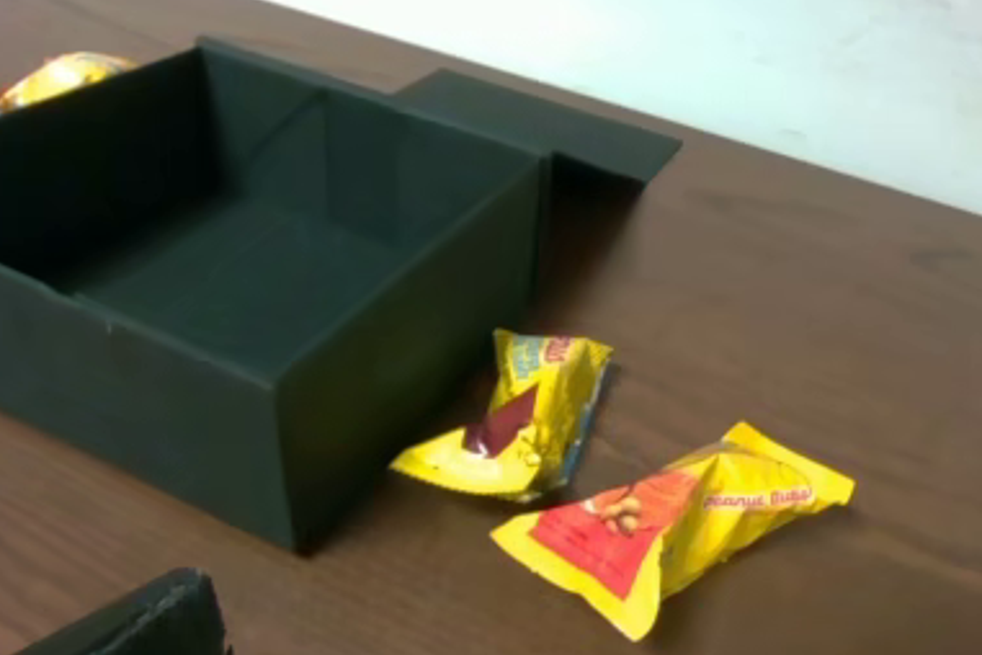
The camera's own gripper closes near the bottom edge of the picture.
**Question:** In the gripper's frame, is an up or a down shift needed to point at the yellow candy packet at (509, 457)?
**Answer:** down

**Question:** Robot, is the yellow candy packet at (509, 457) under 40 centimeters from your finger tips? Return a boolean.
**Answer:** true

